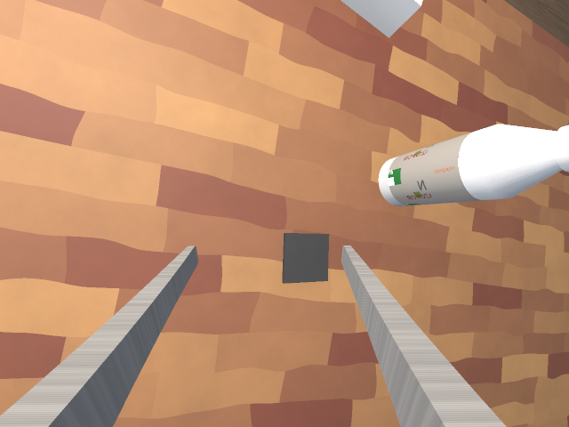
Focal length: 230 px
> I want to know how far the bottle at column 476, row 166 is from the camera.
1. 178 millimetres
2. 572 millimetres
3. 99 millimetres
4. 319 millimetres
1. 178 millimetres
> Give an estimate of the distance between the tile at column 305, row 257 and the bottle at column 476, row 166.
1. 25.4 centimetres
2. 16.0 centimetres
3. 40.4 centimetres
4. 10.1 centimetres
2. 16.0 centimetres
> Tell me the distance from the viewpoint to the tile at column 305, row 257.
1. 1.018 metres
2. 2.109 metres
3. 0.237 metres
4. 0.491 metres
3. 0.237 metres
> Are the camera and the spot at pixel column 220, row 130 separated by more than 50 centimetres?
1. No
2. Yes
1. No
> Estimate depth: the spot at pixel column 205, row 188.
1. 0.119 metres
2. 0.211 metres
2. 0.211 metres
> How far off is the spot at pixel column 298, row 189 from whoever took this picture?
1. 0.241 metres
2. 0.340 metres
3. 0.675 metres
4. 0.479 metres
1. 0.241 metres
